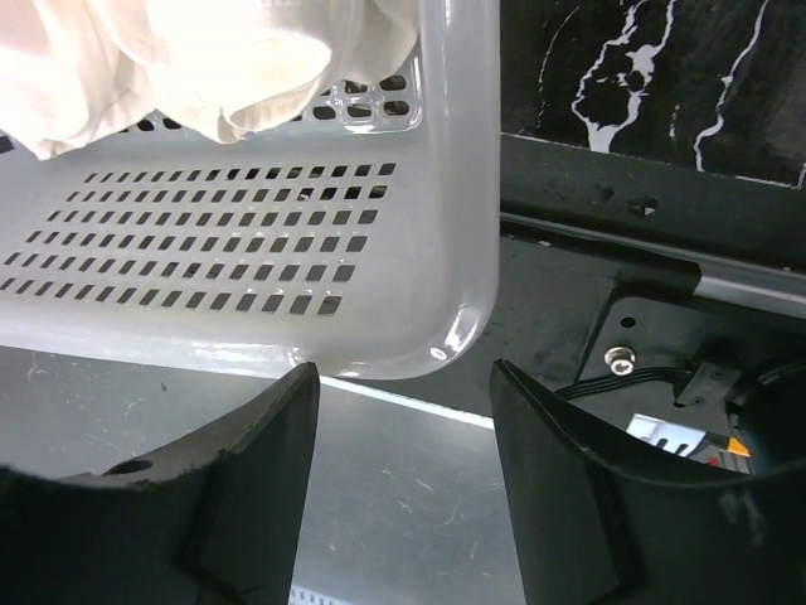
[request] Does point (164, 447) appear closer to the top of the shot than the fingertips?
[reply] no
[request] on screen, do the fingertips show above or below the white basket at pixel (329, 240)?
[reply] below
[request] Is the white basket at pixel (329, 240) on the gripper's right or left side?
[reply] left
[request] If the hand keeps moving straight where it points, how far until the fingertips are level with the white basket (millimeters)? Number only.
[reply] 52
